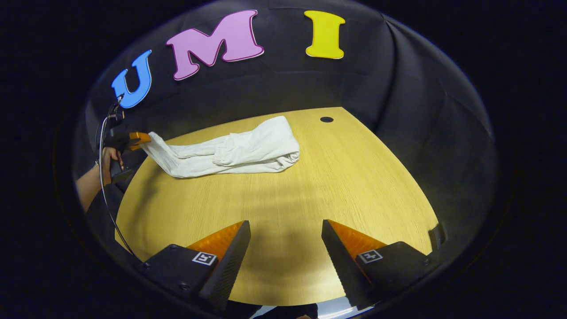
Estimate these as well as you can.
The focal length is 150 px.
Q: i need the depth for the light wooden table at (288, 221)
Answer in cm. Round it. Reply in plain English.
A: The light wooden table at (288, 221) has a depth from the camera of 26 centimeters.
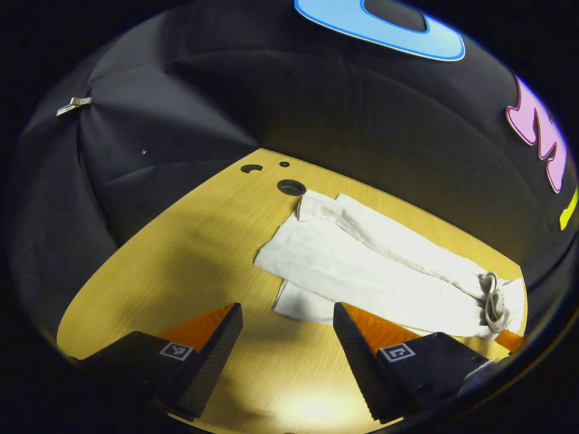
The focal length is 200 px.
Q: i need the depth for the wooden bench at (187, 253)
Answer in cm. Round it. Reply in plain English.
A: The wooden bench at (187, 253) has a depth from the camera of 21 centimeters.
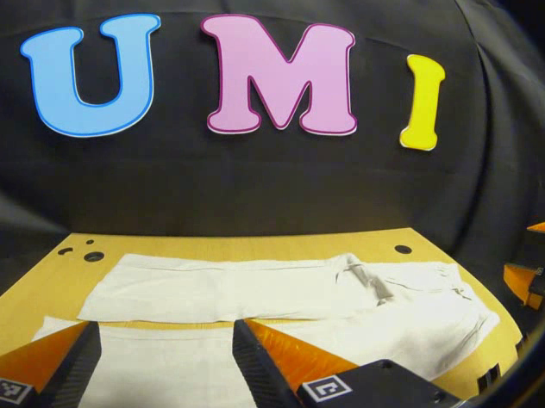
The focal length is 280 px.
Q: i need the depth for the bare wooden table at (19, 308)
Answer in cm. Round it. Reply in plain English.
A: The bare wooden table at (19, 308) has a depth from the camera of 32 centimeters.
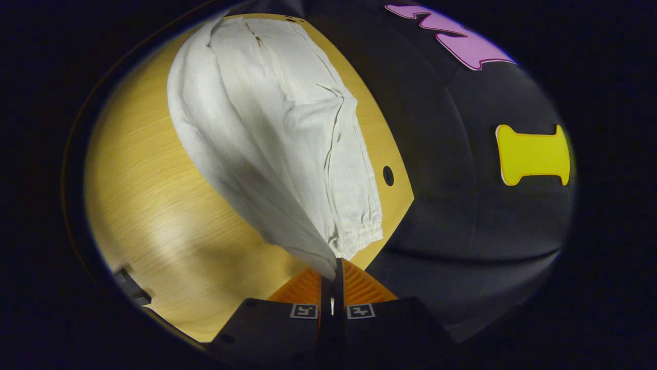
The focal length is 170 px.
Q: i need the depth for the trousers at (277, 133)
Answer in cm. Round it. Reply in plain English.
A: The trousers at (277, 133) has a depth from the camera of 19 centimeters.
